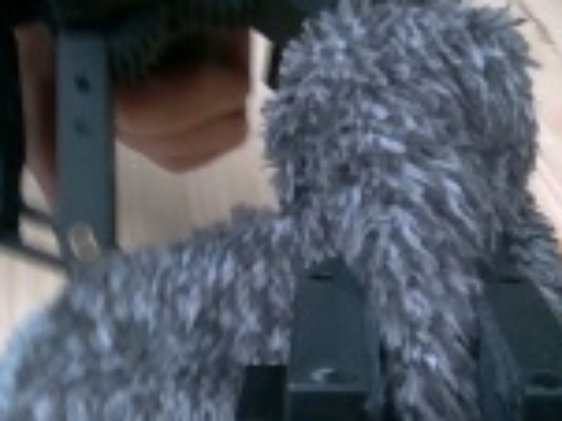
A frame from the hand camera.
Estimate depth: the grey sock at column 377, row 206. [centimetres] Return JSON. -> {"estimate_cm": 9.2}
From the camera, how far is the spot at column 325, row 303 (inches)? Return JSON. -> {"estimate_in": 3.4}
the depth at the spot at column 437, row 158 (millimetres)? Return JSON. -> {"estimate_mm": 95}
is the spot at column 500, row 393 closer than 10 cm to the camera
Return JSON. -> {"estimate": true}
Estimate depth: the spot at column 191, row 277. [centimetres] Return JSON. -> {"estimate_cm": 10.0}
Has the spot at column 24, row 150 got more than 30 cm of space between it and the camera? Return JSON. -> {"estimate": false}
